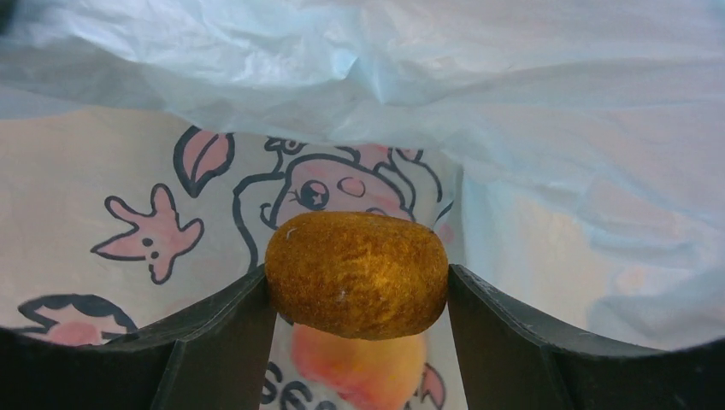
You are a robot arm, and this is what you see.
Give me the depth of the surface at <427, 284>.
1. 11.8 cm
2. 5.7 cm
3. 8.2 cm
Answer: 1
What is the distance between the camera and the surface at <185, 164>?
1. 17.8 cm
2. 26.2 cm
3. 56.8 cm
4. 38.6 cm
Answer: 2
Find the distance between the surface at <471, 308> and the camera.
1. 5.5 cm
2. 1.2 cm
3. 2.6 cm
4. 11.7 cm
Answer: 4
